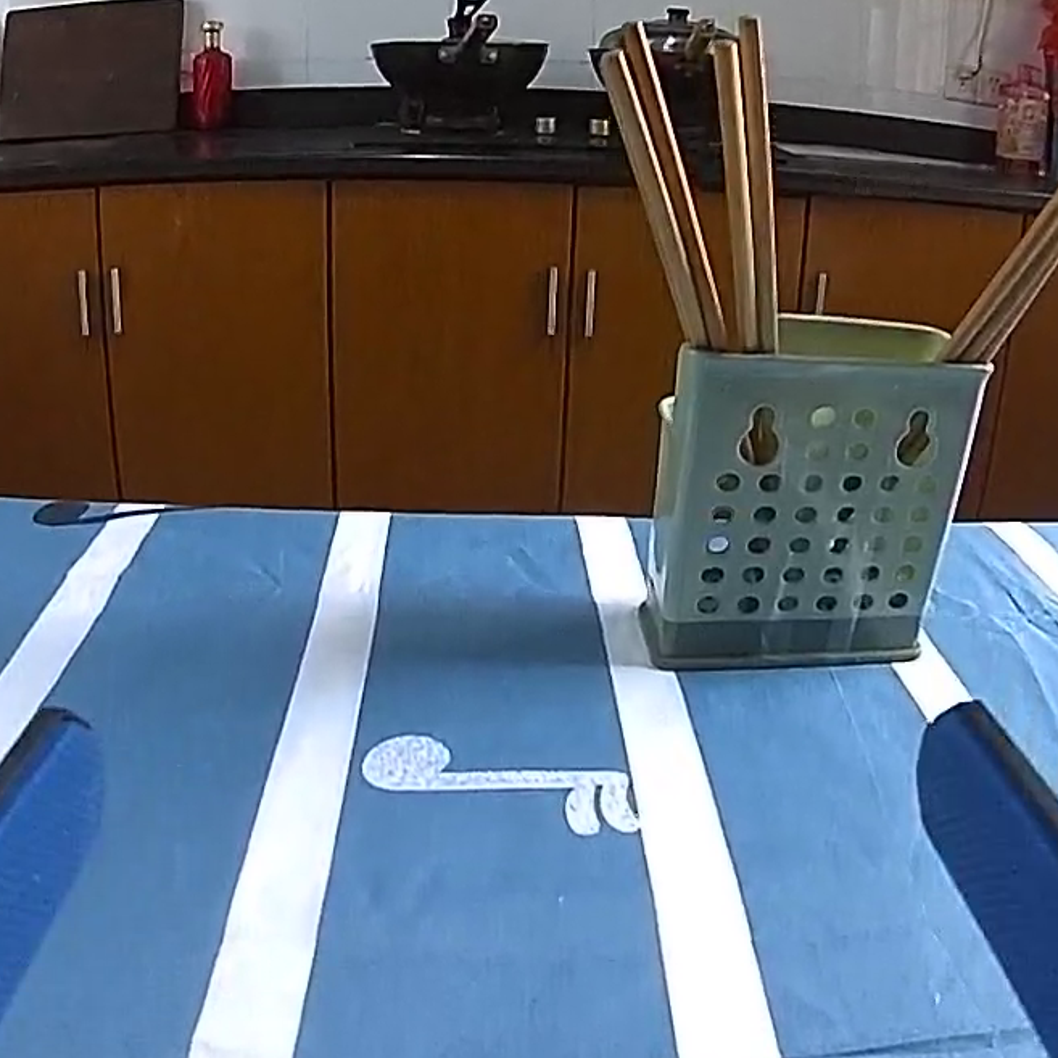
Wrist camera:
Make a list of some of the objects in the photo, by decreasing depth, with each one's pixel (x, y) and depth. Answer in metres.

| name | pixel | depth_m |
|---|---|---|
| brown wooden cabinet | [448, 303] | 1.563 |
| brown wooden cabinet | [218, 308] | 1.542 |
| green plastic utensil holder | [807, 491] | 0.400 |

